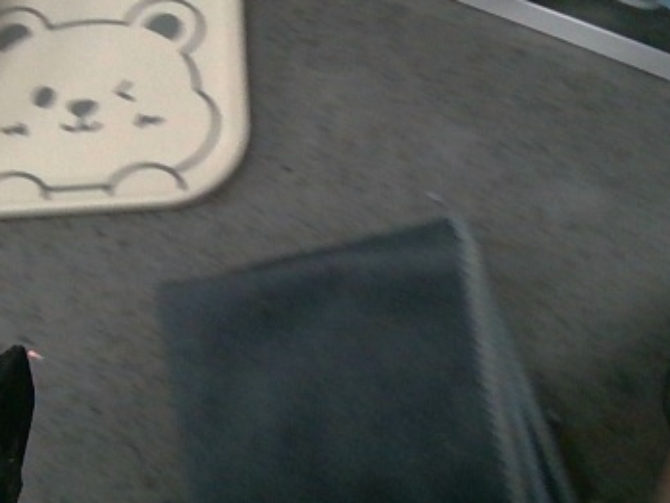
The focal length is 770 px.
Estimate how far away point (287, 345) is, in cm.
26.8
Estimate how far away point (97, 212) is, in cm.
30.5
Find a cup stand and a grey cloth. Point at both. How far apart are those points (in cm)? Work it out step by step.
Cup stand: pixel (586, 0), depth ≈ 33.8 cm
Grey cloth: pixel (376, 473), depth ≈ 24.9 cm
Difference in the image plane ≈ 20.5 cm
Depth difference = 33.8 - 24.9 = 8.9 cm
Total distance = sqrt(difference in the image plane^2 + depth difference^2) = sqrt(20.5^2 + 8.9^2) = 22.3 cm
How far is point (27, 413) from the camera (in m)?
0.10
